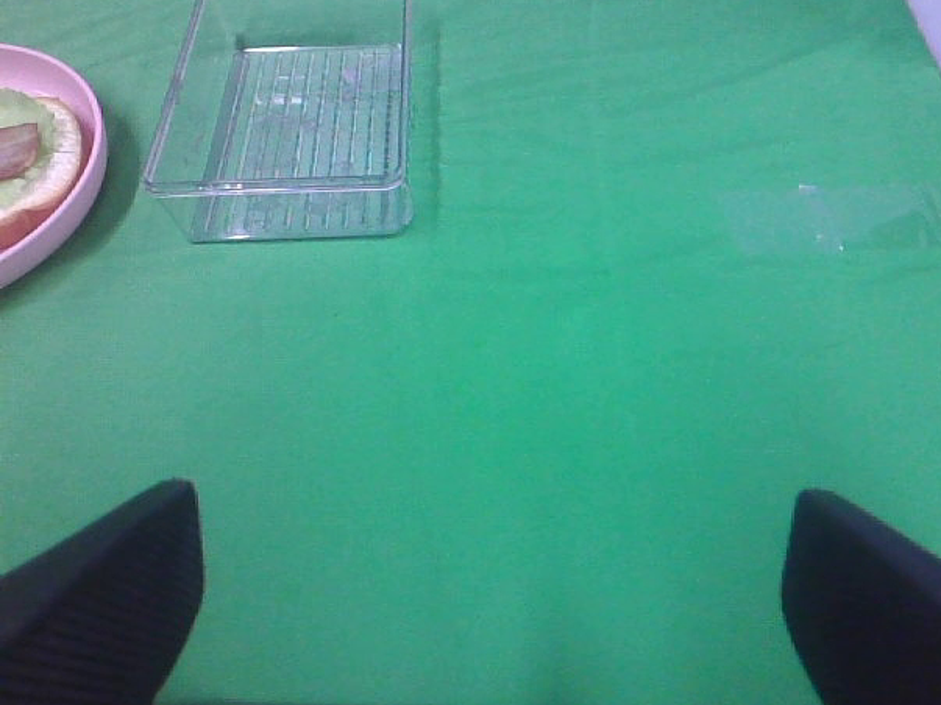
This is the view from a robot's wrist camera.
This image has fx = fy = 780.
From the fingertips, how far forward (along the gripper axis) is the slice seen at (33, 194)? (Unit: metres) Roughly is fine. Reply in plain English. In the gripper's forward direction, the gap from the tips to the slice seen at (33, 194) measures 0.33 m.
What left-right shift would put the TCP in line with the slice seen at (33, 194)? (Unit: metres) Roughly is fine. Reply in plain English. Measured left/right from the fingertips, the slice seen at (33, 194) sits 0.24 m to the left.
